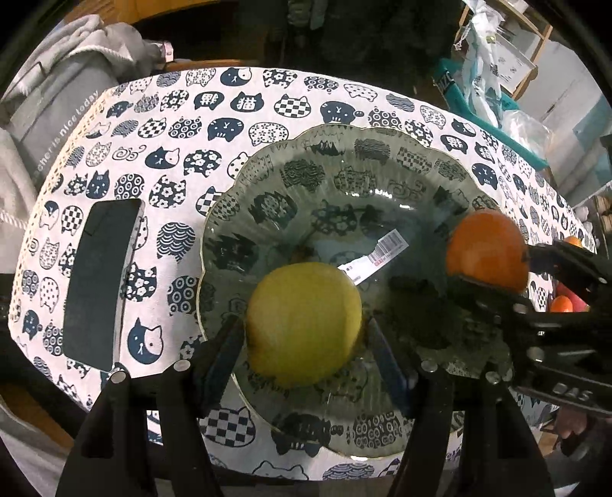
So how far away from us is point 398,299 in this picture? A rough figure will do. 0.18 meters
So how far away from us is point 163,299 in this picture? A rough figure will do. 0.16 meters
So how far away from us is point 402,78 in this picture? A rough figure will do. 0.44 meters
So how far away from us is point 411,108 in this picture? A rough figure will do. 0.23 meters
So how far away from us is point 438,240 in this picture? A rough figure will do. 0.20 meters
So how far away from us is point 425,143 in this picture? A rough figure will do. 0.23 meters
